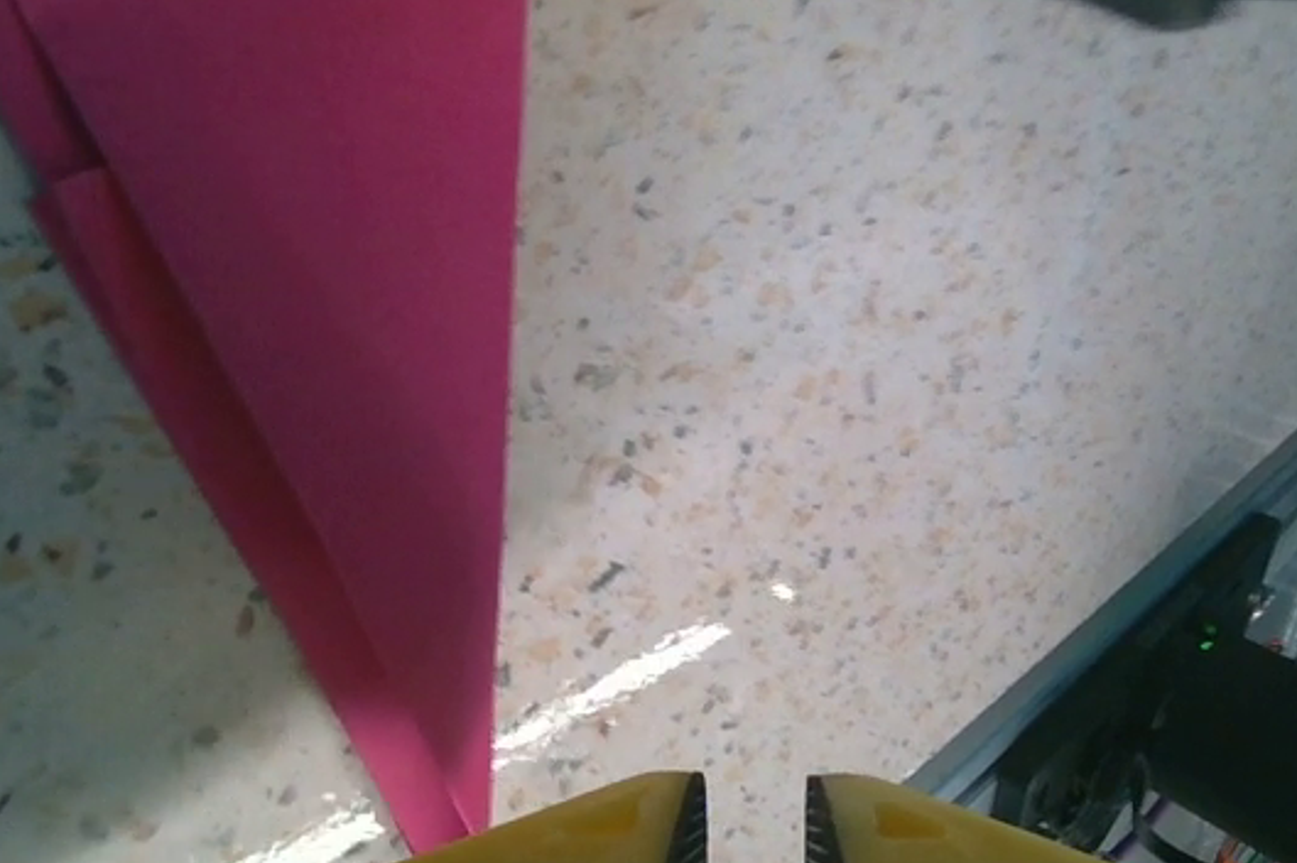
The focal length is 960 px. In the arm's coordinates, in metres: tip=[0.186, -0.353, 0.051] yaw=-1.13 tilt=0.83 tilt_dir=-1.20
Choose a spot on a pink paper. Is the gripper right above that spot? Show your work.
Pink paper: at (288, 62)
Going straight down, the gripper lands at: (515, 636)
Error right in the image: about -0.012 m
Error up in the image: about 0.066 m
Image right, in the arm's axes = (cos(yaw), sin(yaw)) = (cos(-1.13), sin(-1.13)) = (0.427, -0.904)
Image up, in the arm's axes = (-sin(yaw), cos(yaw)) = (0.904, 0.427)
Move = error right * image right + error up * image up = -0.012 * (0.427, -0.904) + 0.066 * (0.904, 0.427) = (0.055, 0.039) m
Goal = tip + move = (0.186, -0.353) + (0.055, 0.039) = (0.241, -0.314) m
Length of the move = sqrt(0.055^2 + 0.039^2) = 0.067 m
Lined up (within 0.02 m)? 0.067 >= 0.02, so no
